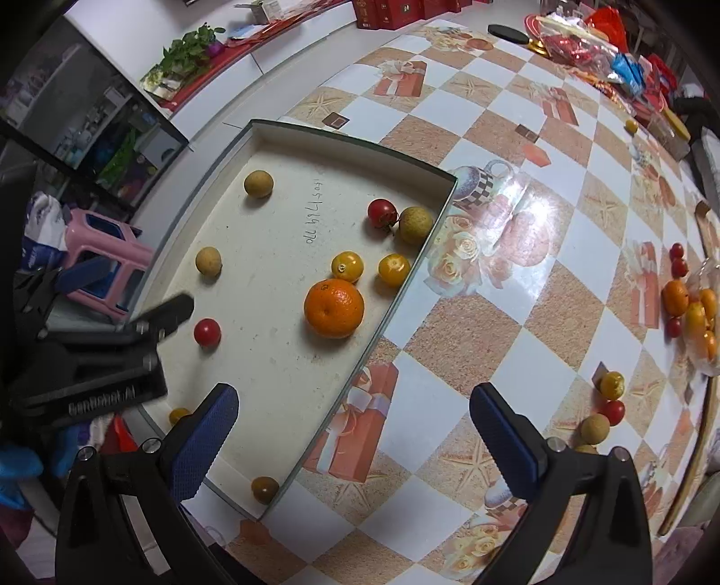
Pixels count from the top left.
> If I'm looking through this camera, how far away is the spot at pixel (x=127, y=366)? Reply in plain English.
The spot at pixel (x=127, y=366) lies at roughly 83 mm from the camera.
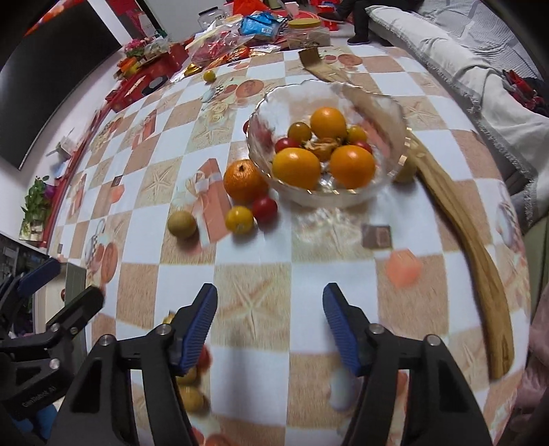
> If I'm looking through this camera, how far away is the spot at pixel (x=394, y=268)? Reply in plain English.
The spot at pixel (x=394, y=268) lies at roughly 135 mm from the camera.
